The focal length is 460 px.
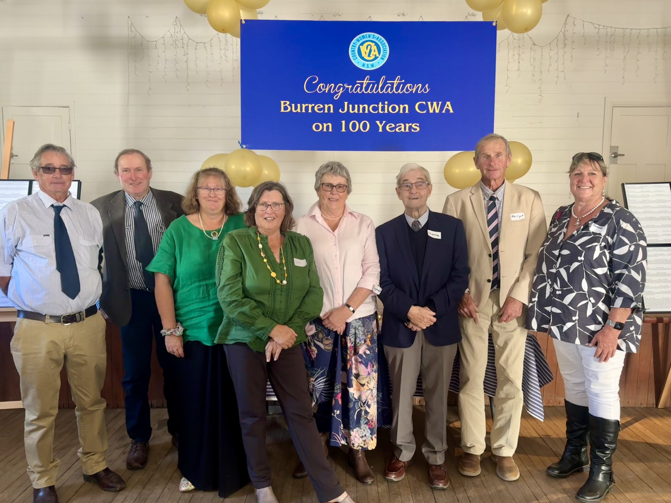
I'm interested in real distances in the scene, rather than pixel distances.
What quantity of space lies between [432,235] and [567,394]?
1269 millimetres

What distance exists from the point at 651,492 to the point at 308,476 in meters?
1.91

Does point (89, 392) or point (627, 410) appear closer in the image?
point (89, 392)

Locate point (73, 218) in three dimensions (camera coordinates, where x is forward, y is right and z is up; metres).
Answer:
(2.44, -1.41, 0.18)

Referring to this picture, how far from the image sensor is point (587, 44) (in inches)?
192

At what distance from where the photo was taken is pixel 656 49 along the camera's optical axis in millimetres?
4883

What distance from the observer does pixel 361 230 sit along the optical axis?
8.42 feet

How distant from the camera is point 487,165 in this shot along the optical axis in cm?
261

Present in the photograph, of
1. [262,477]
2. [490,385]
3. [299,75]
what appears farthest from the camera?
[299,75]

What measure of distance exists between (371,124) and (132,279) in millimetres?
2102

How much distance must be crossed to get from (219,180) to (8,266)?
1.18m

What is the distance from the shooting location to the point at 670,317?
3.59 meters

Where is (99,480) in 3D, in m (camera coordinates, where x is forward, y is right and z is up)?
(2.57, -1.33, -1.29)

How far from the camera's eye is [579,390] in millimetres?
2607

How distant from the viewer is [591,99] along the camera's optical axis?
4945 millimetres

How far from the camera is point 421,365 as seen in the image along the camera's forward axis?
8.68 ft

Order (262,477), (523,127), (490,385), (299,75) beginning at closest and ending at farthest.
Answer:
(262,477) → (490,385) → (299,75) → (523,127)

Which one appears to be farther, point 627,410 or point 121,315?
point 627,410

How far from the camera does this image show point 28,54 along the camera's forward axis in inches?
194

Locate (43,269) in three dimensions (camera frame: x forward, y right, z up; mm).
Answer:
(2301, -1476, -91)

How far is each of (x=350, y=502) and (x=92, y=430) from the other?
1.47 m

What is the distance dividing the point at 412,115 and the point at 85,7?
3890 millimetres

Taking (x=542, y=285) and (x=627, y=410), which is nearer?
(x=542, y=285)
